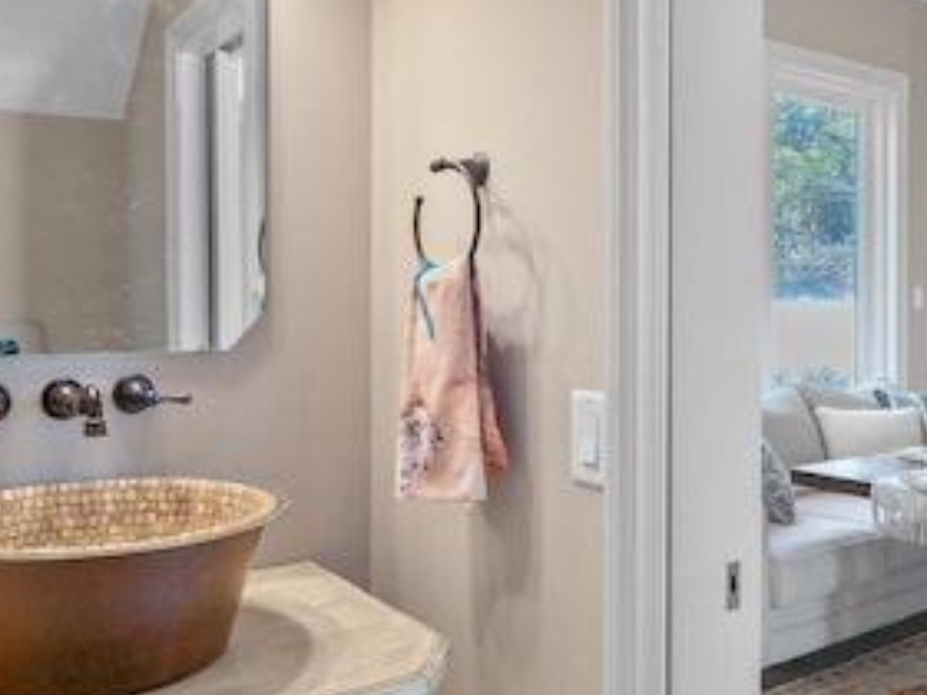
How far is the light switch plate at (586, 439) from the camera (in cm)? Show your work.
Edge pixels: (588, 390), (588, 487)
Real size ≈ 12.9 cm
Apparent size = 487 − 390 = 97 px
Focal length ≈ 970 px
Distance from the camera = focal length × real size ÷ apparent size = 970 × 12.9 ÷ 97 = 129.0 cm
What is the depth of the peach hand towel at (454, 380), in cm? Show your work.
Edge pixels: (451, 260), (451, 502)
Real size ≈ 35.5 cm
Apparent size = 502 − 260 = 242 px
Distance from the camera = focal length × real size ÷ apparent size = 970 × 35.5 ÷ 242 = 142.3 cm
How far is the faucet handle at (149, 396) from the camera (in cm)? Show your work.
Edge pixels: (115, 408), (190, 395)
Real size ≈ 12.1 cm
Apparent size = √((190 − 115)² + (408 − 395)²) = 76 px
Distance from the camera = focal length × real size ÷ apparent size = 970 × 12.1 ÷ 76 = 154.4 cm
